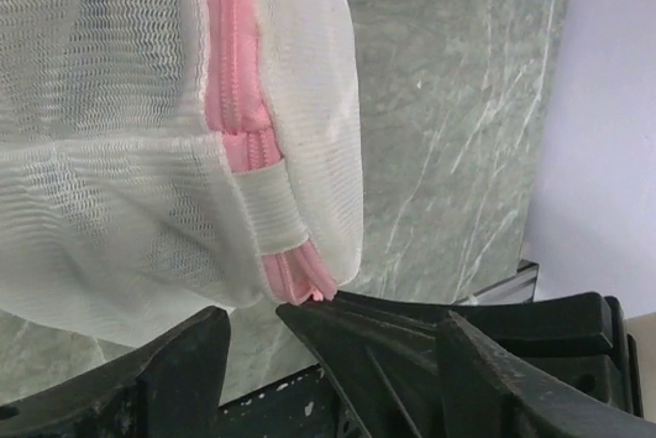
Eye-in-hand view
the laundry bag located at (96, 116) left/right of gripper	Left.
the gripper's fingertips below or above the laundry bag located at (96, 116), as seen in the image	Below.
